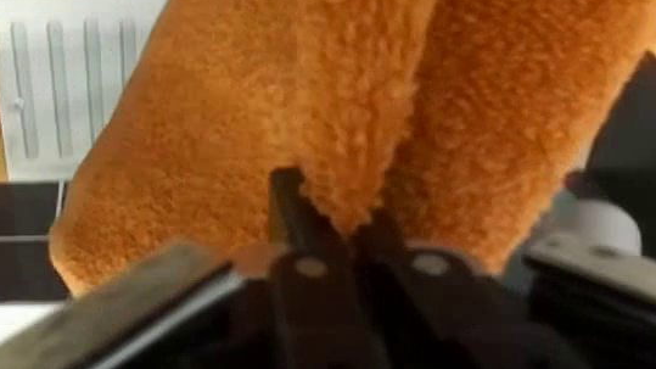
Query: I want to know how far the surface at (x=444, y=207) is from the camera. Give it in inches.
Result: ~6.7 in.
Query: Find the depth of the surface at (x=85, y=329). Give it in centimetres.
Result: ~10.6 cm.
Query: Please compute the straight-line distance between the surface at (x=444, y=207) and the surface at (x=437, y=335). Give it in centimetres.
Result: ~5.9 cm.
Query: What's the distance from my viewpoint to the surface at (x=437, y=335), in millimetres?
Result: ~114 mm.
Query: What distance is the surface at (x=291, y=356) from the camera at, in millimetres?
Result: ~99 mm.
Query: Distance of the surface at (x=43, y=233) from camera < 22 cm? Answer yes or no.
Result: No.
